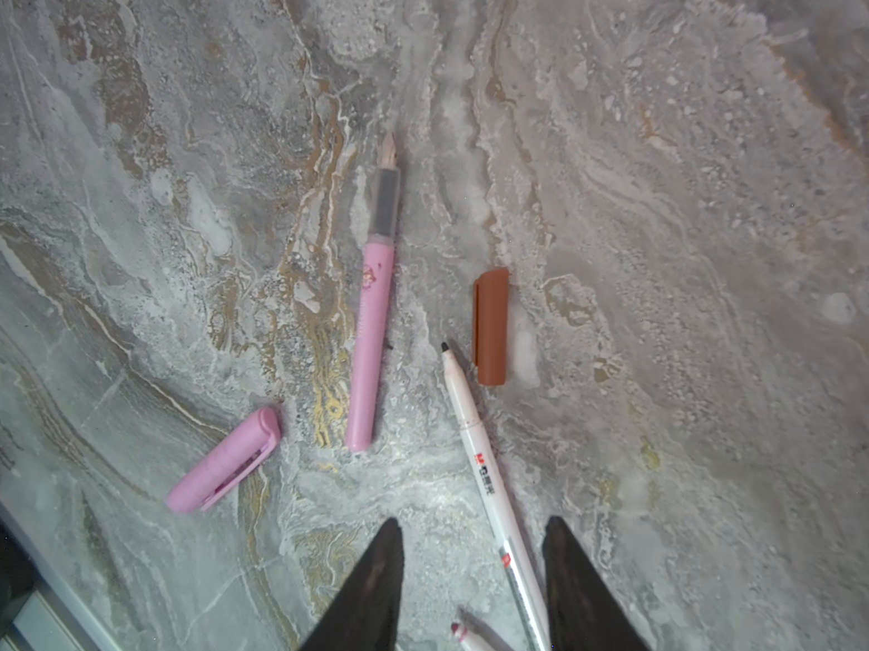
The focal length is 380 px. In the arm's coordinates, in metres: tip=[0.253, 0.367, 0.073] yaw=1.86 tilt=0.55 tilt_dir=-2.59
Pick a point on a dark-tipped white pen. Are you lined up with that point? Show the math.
Dark-tipped white pen: pixel (483, 463)
Spot straight below the gripper: (489, 478)
Offset right in the picture ≈ -0.002 m
Offset up in the picture ≈ 0.006 m
Picture right, in the arm's axes = (cos(yaw), sin(yaw)) = (cos(1.86), sin(1.86)) = (-0.285, 0.958)
Picture up, in the arm's axes = (-sin(yaw), cos(yaw)) = (-0.958, -0.285)
Move = offset right · picture right + offset up · picture up = -0.002 · (-0.285, 0.958) + 0.006 · (-0.958, -0.285) = (-0.005, -0.004) m
New position = tip + move = (0.253, 0.367) + (-0.005, -0.004) = (0.248, 0.363) m
Length of the move = √((-0.005)² + (-0.004)²) = 0.006 m
Lined up (within 0.02 m)? 0.006 < 0.02, so yes
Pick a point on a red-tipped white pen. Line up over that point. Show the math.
Red-tipped white pen: pixel (474, 641)
Spot straight below the gripper: (489, 478)
Offset right in the picture ≈ -0.007 m
Offset up in the picture ≈ -0.063 m
Picture right, in the arm's axes = (cos(yaw), sin(yaw)) = (cos(1.86), sin(1.86)) = (-0.285, 0.958)
Picture up, in the arm's axes = (-sin(yaw), cos(yaw)) = (-0.958, -0.285)
Move = offset right · picture right + offset up · picture up = -0.007 · (-0.285, 0.958) + (-0.063) · (-0.958, -0.285) = (0.062, 0.011) m
New position = tip + move = (0.253, 0.367) + (0.062, 0.011) = (0.315, 0.378) m
Length of the move = √(0.062² + 0.011²) = 0.063 m
Already lined up (within 0.02 m)? 0.063 ≥ 0.02, so no
